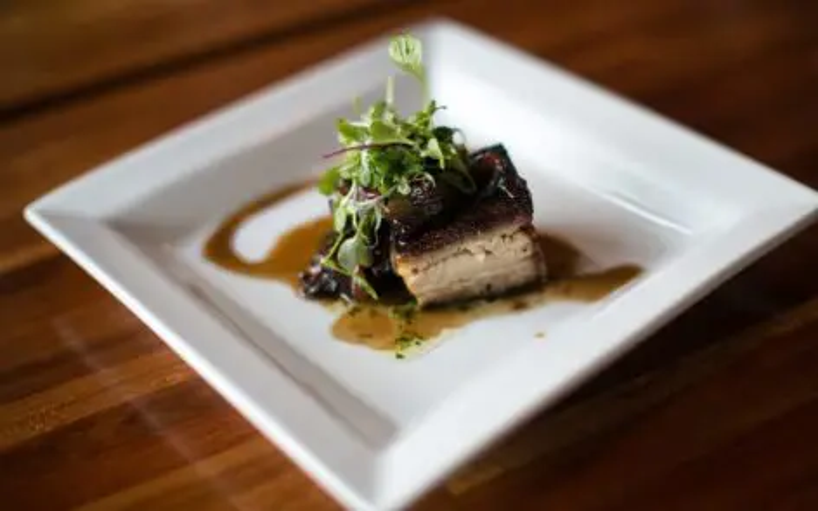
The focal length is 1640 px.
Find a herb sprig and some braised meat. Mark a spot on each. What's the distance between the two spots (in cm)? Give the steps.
Herb sprig: at (385, 167), depth ≈ 59.9 cm
Braised meat: at (447, 239), depth ≈ 60.4 cm
Gap across the image ≈ 3.5 cm
Depth gap = 60.4 - 59.9 = 0.5 cm
Distance = √(gap across the image² + depth gap²) = √(3.5² + 0.5²) = 3.5 cm
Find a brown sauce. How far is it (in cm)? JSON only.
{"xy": [416, 323], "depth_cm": 60.6}
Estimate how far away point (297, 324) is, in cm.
60.3
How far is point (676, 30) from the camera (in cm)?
76.5
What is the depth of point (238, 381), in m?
0.54
